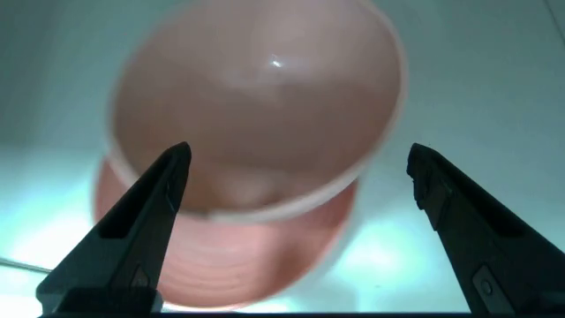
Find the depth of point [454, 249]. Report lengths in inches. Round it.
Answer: ~3 in
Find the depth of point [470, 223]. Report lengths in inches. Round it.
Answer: ~3 in
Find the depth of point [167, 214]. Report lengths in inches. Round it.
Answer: ~4 in
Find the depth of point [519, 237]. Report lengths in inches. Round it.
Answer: ~3 in
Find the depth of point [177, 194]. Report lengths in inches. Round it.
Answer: ~4 in
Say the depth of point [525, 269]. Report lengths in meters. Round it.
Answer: ~0.06 m
